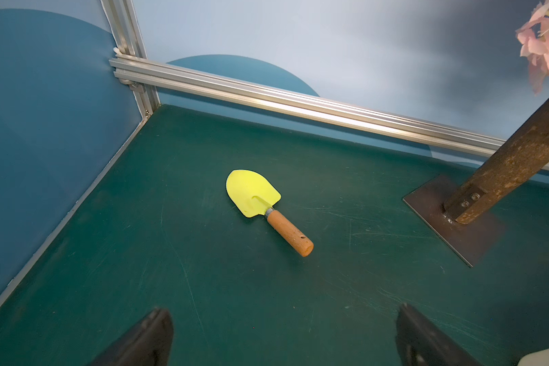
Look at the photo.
Determine if the end effector, advanced 310 mm along its pointing direction, would still be short of the wooden handle near (299,241).
A. No B. Yes
=> A
How much lateral travel brings the tool tip in line with the small shovel near (254,195)?
A. 47 mm left B. 47 mm right
=> A
How far left or right should I steer the arm to line up with the wooden handle near (299,241)?
A. 22 mm right B. 22 mm left
=> A
